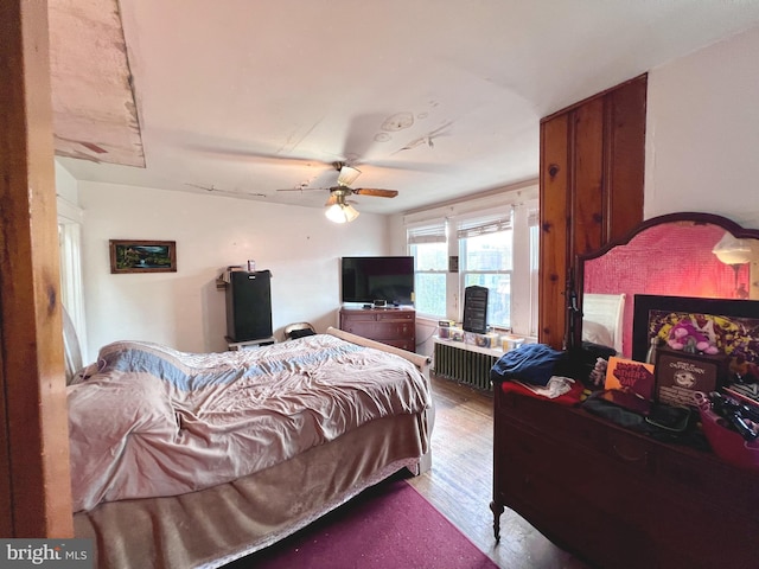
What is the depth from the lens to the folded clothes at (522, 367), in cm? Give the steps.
Opposite edges: (495, 362), (558, 367)
Actual size across the line of sight ≈ 33.0 cm
Apparent size = √((558 − 495)² + (367 − 362)²) = 63 px
Focal length ≈ 310 px
Distance = focal length × actual size / apparent size = 310 × 33.0 / 63 = 162.4 cm
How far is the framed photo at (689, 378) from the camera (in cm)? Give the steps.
Opposite edges: (654, 376), (725, 376)
Actual size across the line of sight ≈ 27.7 cm
Apparent size = 725 − 654 = 71 px
Distance = focal length × actual size / apparent size = 310 × 27.7 / 71 = 120.9 cm
